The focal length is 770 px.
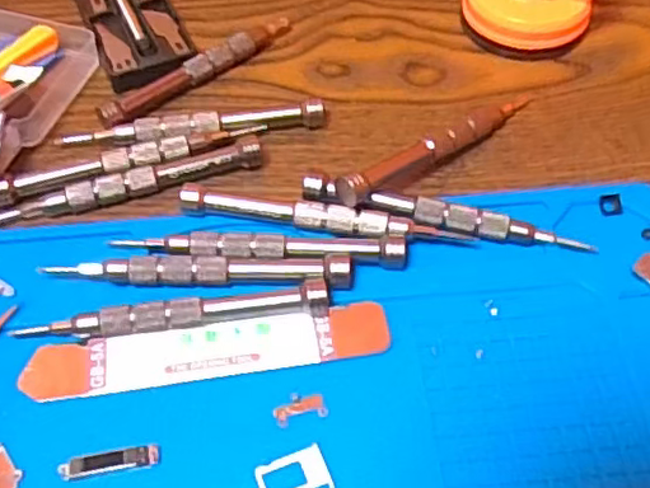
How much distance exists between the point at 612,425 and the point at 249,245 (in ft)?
0.422

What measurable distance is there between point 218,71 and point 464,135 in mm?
108

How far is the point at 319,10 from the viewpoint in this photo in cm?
35.7

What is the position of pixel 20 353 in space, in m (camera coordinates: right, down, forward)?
(-0.099, 0.036, 0.246)

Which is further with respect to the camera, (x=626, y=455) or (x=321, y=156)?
(x=321, y=156)

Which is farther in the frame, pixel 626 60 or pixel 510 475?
pixel 626 60

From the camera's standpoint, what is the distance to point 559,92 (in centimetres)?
32.6

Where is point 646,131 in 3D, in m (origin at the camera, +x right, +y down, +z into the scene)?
(0.129, -0.045, 0.313)

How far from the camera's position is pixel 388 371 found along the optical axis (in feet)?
0.808

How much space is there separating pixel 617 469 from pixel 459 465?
4.6cm

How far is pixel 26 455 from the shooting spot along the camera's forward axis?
226mm

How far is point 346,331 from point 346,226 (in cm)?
3.8

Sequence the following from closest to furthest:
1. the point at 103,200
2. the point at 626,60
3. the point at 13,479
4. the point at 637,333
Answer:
the point at 13,479 → the point at 637,333 → the point at 103,200 → the point at 626,60

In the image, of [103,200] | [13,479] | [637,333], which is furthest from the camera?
[103,200]

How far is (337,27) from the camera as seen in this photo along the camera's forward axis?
1.151ft

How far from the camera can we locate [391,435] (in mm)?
233

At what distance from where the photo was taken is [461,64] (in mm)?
336

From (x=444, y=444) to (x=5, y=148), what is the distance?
190 millimetres

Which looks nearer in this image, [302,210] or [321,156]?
[302,210]

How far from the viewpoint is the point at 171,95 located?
315mm

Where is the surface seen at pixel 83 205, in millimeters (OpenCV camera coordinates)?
(-88, -14, 279)

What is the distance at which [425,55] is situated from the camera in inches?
13.39

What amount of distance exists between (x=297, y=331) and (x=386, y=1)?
18.3cm
